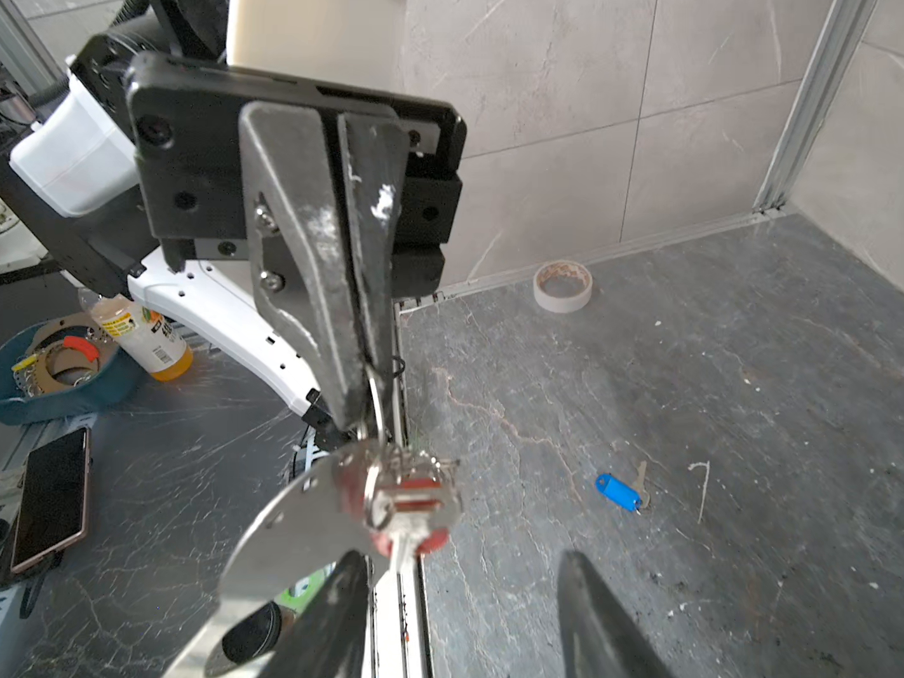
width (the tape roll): 4 inches
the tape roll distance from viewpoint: 27 inches
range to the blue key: 18 inches
